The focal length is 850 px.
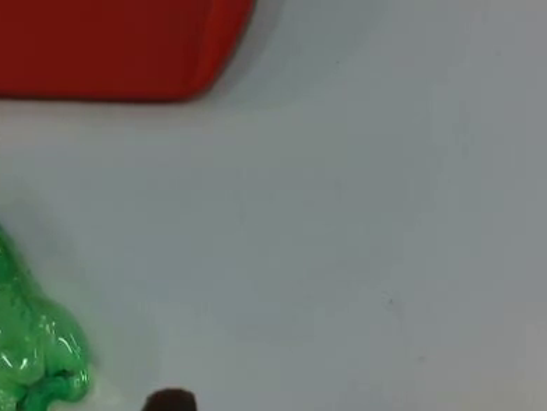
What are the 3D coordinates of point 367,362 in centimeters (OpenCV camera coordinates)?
(4.8, 8.1, 43.9)

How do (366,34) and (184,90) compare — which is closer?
(184,90)

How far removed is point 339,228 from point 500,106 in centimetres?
14.5

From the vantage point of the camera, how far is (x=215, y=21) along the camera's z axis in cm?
61.2

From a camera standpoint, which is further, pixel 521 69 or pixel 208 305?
pixel 521 69

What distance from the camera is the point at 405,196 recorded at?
0.512 m

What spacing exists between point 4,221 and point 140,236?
0.278 feet

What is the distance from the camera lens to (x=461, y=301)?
0.463m

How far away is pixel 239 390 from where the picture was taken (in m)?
0.430

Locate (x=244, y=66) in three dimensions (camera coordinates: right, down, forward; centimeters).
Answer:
(-2.0, -9.7, 59.2)

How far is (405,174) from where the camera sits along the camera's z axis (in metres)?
0.523

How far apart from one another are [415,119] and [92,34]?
24.1 cm

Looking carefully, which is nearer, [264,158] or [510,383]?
[510,383]

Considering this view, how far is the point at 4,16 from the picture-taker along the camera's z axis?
631 mm

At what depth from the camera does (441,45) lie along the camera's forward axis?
1.968 feet

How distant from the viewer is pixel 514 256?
18.94 inches

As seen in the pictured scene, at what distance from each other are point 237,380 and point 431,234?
144 millimetres

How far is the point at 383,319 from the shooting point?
17.95 inches

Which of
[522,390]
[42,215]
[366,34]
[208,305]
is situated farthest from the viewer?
[366,34]

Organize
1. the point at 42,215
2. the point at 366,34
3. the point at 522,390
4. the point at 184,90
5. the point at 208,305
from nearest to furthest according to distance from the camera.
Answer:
1. the point at 522,390
2. the point at 208,305
3. the point at 42,215
4. the point at 184,90
5. the point at 366,34

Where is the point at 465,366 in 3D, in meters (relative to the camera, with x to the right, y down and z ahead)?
(0.097, 0.082, 0.437)

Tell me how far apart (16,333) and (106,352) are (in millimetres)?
59

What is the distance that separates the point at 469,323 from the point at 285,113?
0.618 feet
